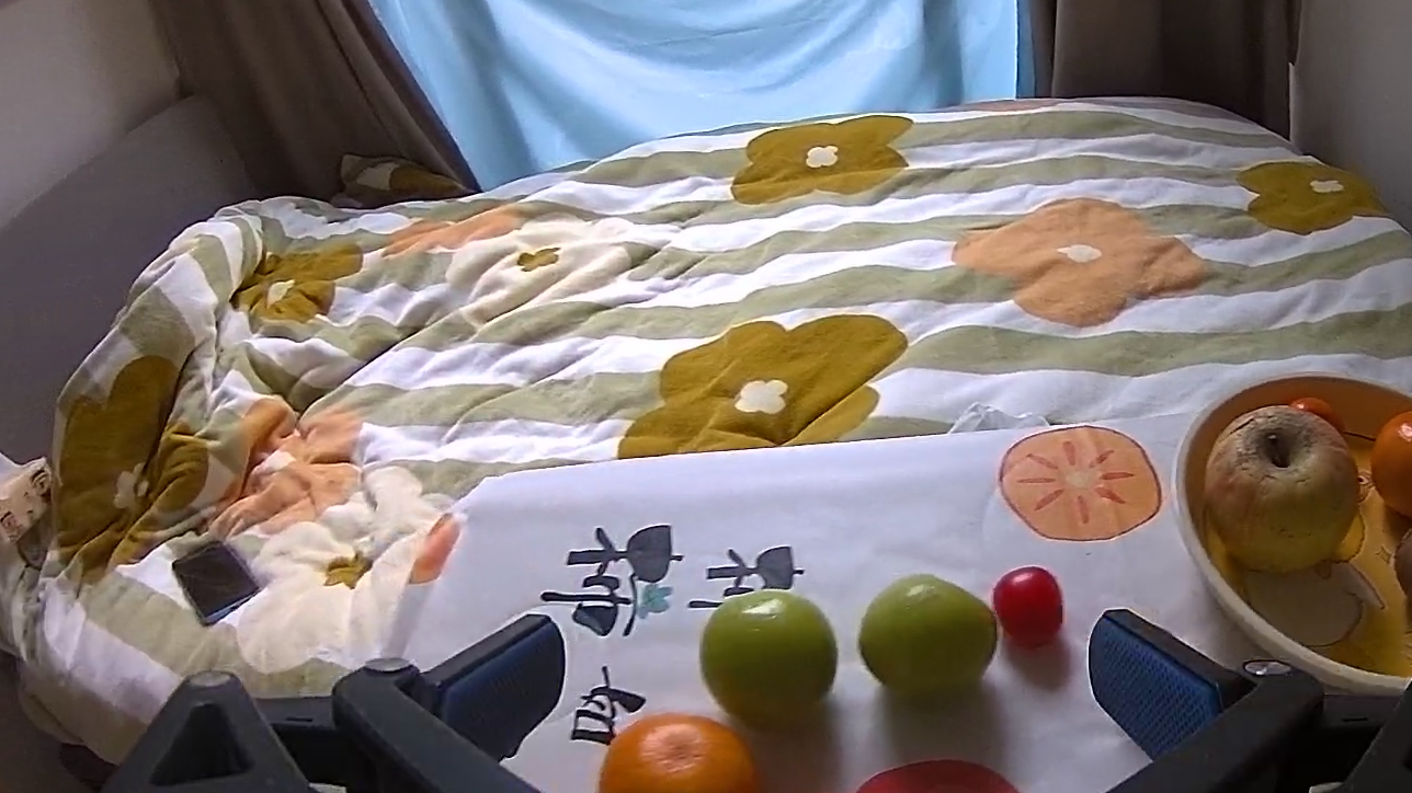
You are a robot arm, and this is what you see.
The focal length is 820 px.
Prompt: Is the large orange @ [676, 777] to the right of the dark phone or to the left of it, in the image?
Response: right

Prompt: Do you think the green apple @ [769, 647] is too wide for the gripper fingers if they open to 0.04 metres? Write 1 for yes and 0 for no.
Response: 1

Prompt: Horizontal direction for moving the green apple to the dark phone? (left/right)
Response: left

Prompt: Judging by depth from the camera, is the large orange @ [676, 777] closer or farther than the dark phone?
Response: closer

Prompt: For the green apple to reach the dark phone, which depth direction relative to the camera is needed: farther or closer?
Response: farther

